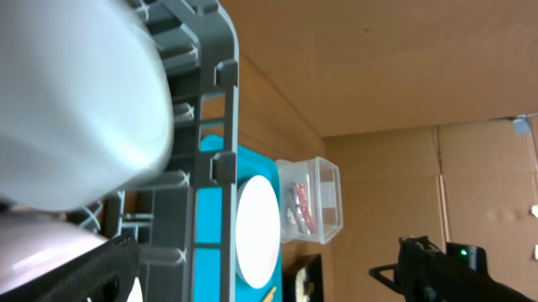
Relative to the gripper, the teal tray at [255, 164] is on the left.
